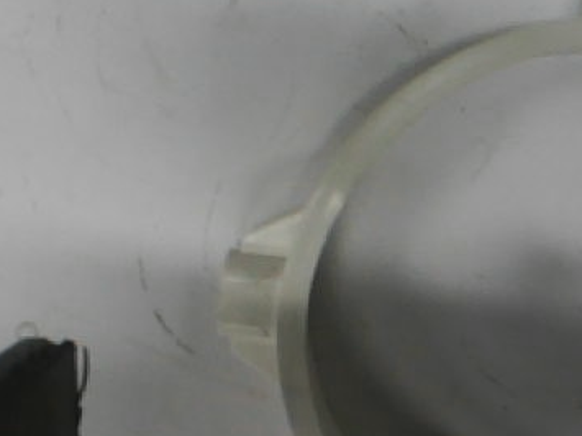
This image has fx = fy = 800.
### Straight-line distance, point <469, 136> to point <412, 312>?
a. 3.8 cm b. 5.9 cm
a. 3.8 cm

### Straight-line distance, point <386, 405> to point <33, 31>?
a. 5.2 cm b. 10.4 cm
b. 10.4 cm

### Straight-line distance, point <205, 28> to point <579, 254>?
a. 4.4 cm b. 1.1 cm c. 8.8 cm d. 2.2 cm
c. 8.8 cm

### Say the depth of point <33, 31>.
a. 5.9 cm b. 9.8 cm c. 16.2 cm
c. 16.2 cm

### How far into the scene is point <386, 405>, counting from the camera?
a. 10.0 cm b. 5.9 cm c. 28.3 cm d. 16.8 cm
d. 16.8 cm

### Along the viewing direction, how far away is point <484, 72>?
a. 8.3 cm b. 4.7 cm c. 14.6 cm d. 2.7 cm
c. 14.6 cm

